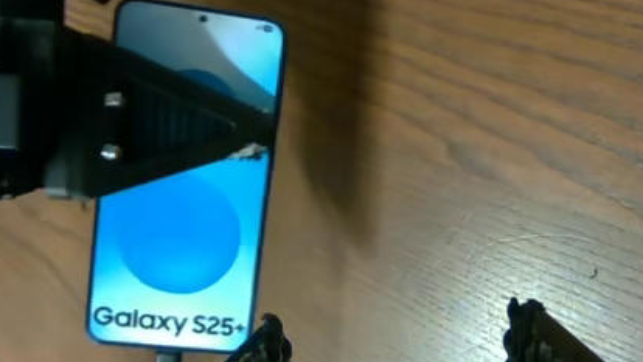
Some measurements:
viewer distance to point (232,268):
24 centimetres.
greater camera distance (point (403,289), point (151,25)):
Point (403,289).
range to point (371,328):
29 centimetres.
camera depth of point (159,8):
23 centimetres.
